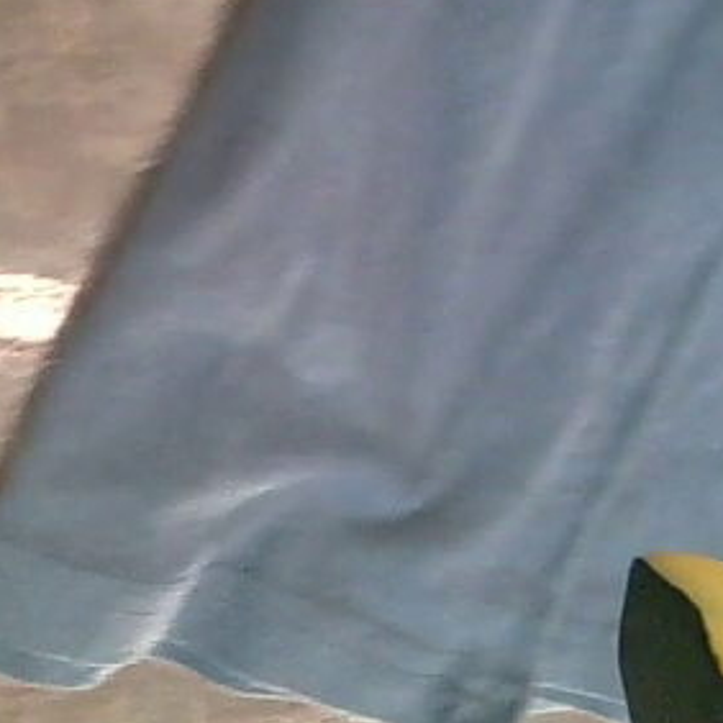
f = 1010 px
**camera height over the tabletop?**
It's 0.144 m up.

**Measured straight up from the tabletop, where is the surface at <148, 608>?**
Its height is 0.000 m.

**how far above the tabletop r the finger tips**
The tips are 0.079 m up.

